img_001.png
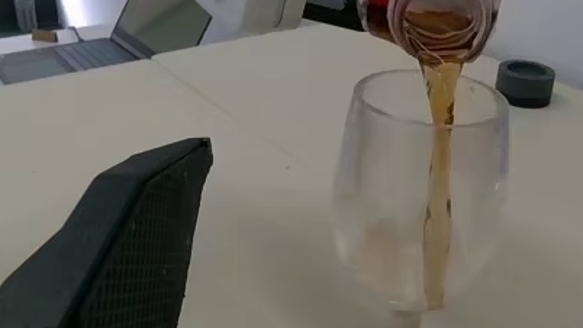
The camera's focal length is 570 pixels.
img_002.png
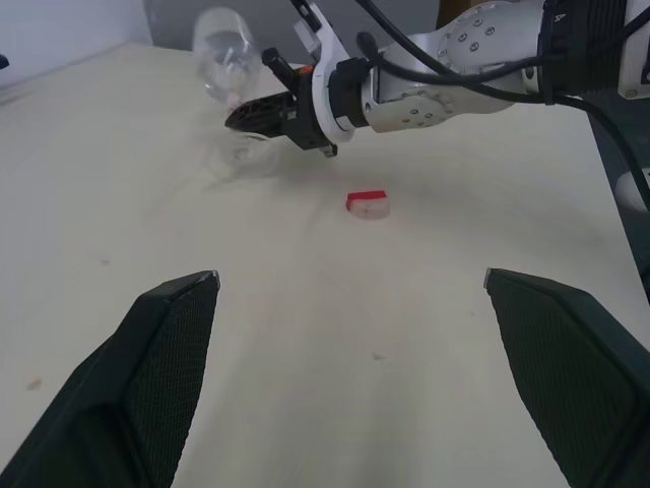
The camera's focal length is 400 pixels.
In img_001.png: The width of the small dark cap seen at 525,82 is 6.4cm.
